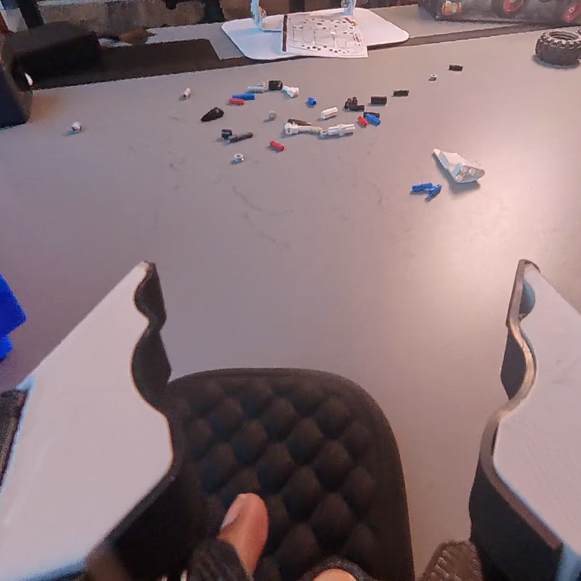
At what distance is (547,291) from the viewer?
0.108 meters

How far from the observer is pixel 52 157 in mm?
425

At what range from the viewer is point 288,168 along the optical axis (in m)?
0.392

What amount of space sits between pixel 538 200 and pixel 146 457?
353mm

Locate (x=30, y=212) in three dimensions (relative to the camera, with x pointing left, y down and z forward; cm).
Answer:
(18.4, -5.5, 36.6)

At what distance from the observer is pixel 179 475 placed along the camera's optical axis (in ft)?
0.235

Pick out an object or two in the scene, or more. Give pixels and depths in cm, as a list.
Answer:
- grey tabletop (332, 233): 32.5 cm
- white stand (384, 33): 62.3 cm

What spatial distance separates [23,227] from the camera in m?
0.352

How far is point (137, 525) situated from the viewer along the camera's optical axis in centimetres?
6.5

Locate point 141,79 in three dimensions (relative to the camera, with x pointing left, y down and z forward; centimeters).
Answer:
(15.8, -23.2, 54.7)

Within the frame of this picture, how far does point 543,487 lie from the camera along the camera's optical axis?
6.3 cm

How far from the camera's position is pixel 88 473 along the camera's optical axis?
0.074m
